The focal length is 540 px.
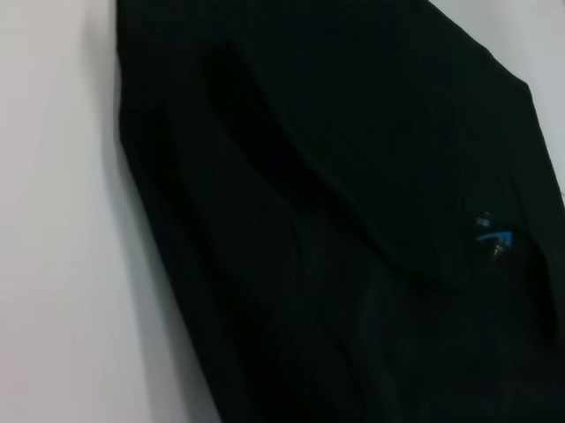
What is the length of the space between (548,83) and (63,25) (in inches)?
26.38

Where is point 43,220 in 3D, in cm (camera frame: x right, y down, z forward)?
(-7.6, 0.2, 17.7)

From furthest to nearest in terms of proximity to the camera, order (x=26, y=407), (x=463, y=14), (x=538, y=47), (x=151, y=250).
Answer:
(x=538, y=47)
(x=463, y=14)
(x=151, y=250)
(x=26, y=407)

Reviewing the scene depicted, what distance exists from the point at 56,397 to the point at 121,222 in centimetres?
6.4

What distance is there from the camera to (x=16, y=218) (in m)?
0.171

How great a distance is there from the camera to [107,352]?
6.94 inches

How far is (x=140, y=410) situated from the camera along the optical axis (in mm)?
177

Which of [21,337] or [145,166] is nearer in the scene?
[21,337]

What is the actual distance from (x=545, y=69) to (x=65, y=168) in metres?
0.712

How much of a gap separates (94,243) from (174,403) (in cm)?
6.2

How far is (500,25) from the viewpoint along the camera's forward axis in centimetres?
65.2

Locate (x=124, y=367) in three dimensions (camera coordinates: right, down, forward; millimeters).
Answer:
(-50, 51, 178)

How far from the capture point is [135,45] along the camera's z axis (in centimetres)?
23.1

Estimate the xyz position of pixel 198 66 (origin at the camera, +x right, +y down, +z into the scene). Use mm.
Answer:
(-36, -69, 252)

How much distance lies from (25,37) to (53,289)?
0.094 metres

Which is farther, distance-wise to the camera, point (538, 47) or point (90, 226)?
point (538, 47)

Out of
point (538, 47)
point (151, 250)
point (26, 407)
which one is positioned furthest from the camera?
point (538, 47)

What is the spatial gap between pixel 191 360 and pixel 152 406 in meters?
0.023

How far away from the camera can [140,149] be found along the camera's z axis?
217mm

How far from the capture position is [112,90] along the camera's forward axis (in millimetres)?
217

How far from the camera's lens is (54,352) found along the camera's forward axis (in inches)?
6.48

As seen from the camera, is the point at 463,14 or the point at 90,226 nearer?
the point at 90,226

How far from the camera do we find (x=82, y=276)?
18.0 cm
